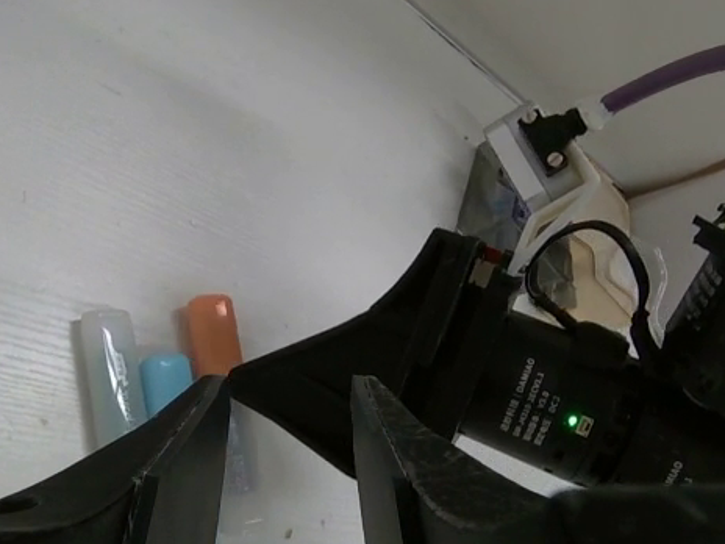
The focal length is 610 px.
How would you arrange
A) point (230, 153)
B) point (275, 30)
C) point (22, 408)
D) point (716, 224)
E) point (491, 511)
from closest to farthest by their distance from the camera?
point (491, 511) → point (716, 224) → point (22, 408) → point (230, 153) → point (275, 30)

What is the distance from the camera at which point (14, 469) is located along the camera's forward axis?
223 millimetres

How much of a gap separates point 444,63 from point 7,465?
540 mm

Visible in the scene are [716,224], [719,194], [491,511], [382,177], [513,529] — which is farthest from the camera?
[719,194]

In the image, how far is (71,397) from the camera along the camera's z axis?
25.0 centimetres

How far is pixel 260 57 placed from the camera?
42.6 cm

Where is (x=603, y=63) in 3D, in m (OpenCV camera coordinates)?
(0.272, -0.235, 0.735)

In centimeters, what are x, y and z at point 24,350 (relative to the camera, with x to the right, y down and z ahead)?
(-14.2, 3.3, 24.2)

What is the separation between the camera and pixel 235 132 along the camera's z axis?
381 millimetres

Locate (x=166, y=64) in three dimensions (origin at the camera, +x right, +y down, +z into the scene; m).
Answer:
(-0.116, -0.121, 0.360)

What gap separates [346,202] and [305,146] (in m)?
0.048

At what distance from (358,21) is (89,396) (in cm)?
40.4

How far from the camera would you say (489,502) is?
0.072 metres

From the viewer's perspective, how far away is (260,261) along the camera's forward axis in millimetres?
357

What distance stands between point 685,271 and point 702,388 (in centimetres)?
75.4

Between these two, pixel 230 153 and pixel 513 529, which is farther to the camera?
pixel 230 153

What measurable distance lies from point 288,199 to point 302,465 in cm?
16.7

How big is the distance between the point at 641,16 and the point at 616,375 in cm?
57.5

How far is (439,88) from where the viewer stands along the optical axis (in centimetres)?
60.1

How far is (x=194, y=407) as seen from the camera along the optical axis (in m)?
0.114

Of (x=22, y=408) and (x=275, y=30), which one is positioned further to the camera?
(x=275, y=30)

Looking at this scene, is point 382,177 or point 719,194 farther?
point 719,194

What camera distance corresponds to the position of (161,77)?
35.3 centimetres
